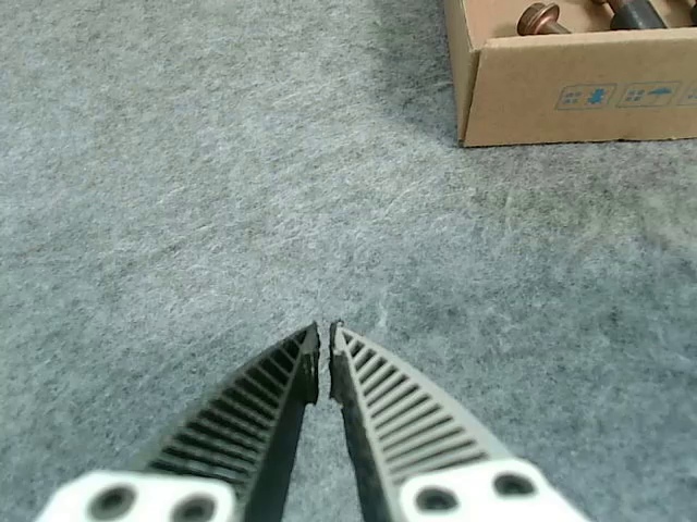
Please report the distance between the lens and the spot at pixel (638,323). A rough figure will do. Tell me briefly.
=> 0.17 m from the camera.
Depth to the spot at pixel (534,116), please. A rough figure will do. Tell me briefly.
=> 0.19 m from the camera.
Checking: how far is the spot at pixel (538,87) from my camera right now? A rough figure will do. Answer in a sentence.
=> The depth is 0.18 m.
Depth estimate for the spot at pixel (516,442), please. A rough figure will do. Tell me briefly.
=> Depth: 0.16 m.
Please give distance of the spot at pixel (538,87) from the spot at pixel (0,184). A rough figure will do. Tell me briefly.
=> Around 0.24 m.
